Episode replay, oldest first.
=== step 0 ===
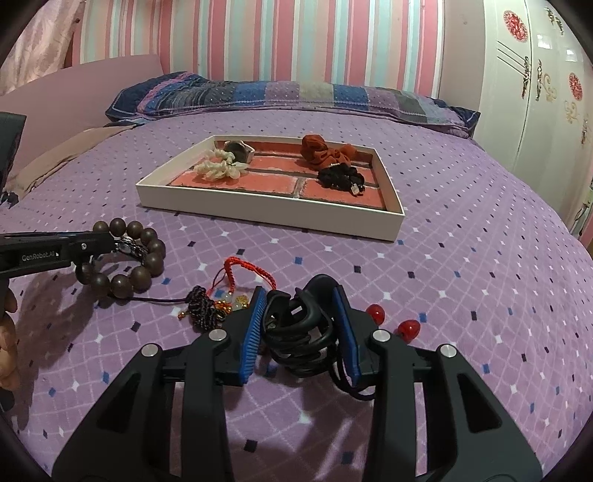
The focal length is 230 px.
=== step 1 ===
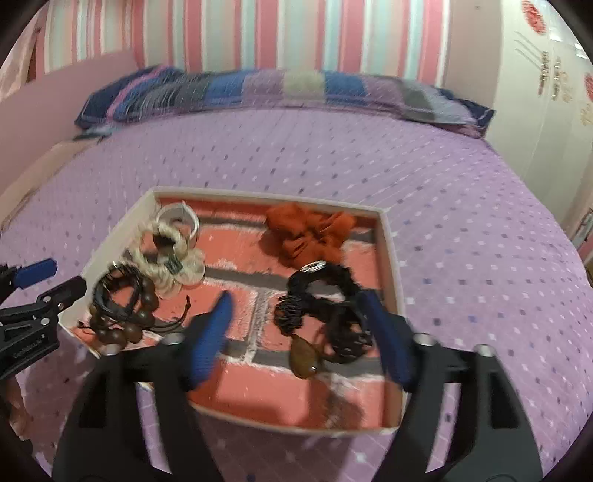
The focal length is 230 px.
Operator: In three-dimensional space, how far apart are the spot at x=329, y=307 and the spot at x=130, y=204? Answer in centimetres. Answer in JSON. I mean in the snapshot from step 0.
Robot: {"estimate_cm": 31.6}
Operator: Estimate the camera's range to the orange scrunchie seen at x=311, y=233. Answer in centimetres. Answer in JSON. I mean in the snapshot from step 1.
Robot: {"estimate_cm": 23.7}
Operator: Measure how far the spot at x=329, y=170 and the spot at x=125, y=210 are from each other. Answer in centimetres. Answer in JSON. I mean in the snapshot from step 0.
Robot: {"estimate_cm": 30.7}
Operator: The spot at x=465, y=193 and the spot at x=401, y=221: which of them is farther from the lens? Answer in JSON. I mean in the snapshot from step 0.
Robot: {"estimate": "spot at x=465, y=193"}
